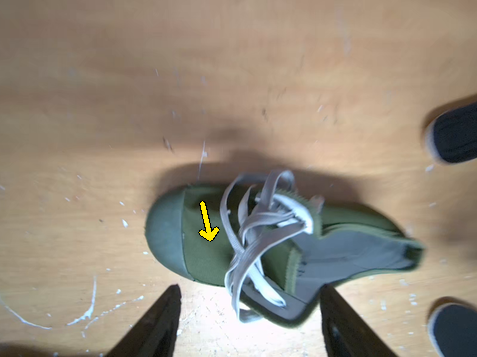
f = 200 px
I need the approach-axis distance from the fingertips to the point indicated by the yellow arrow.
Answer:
8.1 cm.
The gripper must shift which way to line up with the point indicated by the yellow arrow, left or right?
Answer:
Left.
